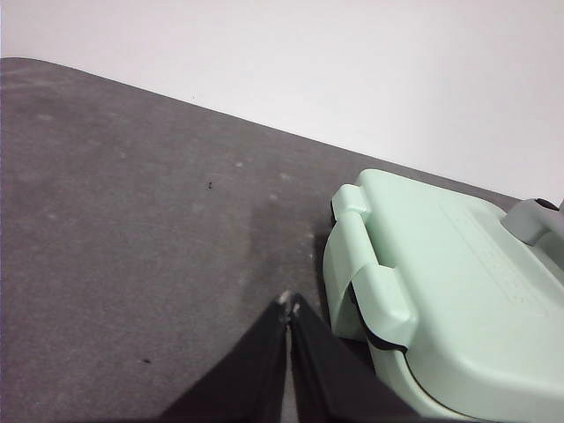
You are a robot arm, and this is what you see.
<question>Must the end effector translate rightward to align with the small mint-green steamer at (455, 303)?</question>
<answer>Yes.</answer>
<question>What is the depth gap between the gripper fingertips and the small mint-green steamer at (455, 303), along the approach direction only, in centimetres? Round it.</question>
<answer>10 centimetres ahead.</answer>
